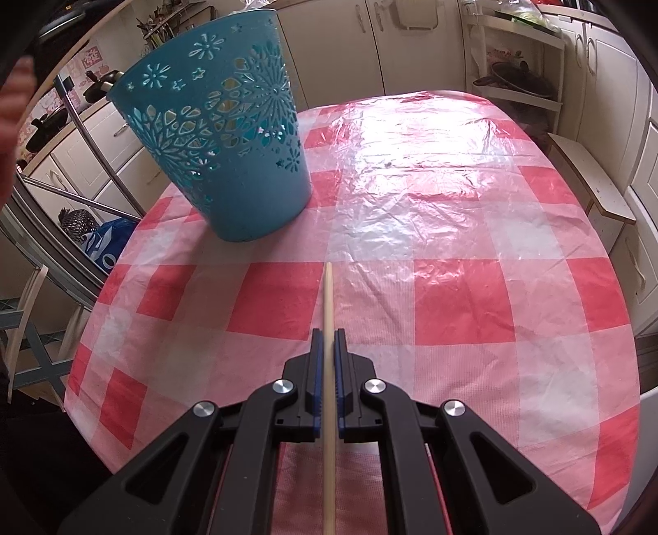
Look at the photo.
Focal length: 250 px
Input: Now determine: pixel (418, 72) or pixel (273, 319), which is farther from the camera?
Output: Pixel (418, 72).
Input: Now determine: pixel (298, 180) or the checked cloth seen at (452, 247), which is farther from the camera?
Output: Pixel (298, 180).
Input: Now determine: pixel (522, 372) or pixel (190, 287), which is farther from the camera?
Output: Pixel (190, 287).
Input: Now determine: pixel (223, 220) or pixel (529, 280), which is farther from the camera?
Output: Pixel (223, 220).
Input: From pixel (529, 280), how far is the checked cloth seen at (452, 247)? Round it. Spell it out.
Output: Six centimetres.
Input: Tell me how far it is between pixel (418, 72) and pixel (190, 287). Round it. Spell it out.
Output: One hundred fourteen centimetres.
